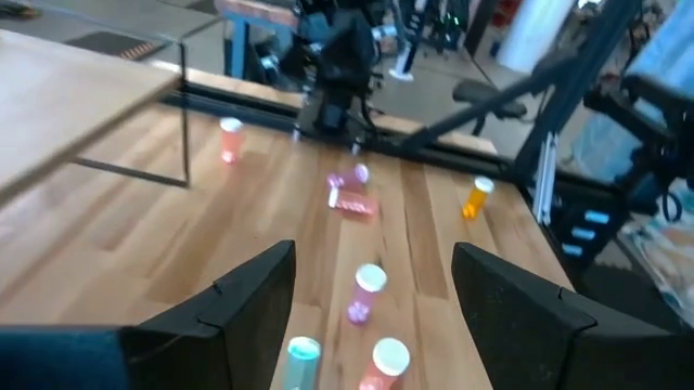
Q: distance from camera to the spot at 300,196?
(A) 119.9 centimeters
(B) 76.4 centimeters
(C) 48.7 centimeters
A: (C) 48.7 centimeters
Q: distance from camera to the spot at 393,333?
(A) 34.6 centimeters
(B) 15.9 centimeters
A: (A) 34.6 centimeters
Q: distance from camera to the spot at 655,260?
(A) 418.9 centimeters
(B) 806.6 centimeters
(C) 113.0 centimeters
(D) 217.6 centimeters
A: (D) 217.6 centimeters
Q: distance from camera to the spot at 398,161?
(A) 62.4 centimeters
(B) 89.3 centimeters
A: (A) 62.4 centimeters
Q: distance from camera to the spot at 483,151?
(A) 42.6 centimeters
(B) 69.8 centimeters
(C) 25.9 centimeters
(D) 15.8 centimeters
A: (B) 69.8 centimeters
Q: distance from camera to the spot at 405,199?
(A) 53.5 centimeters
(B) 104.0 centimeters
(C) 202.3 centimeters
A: (A) 53.5 centimeters
